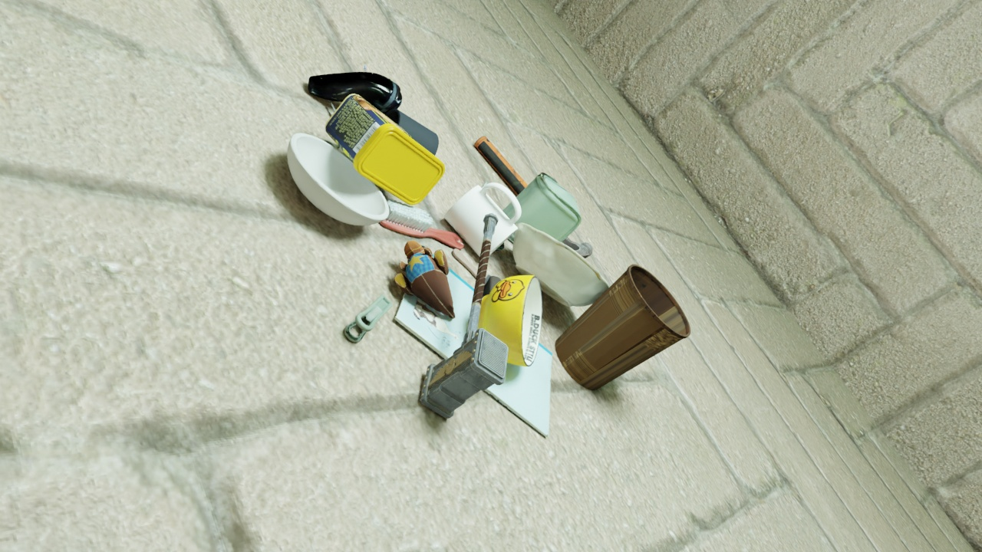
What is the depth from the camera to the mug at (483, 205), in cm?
107.9
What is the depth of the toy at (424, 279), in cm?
89.5
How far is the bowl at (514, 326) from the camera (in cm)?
91.2
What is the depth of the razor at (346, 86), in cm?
107.5
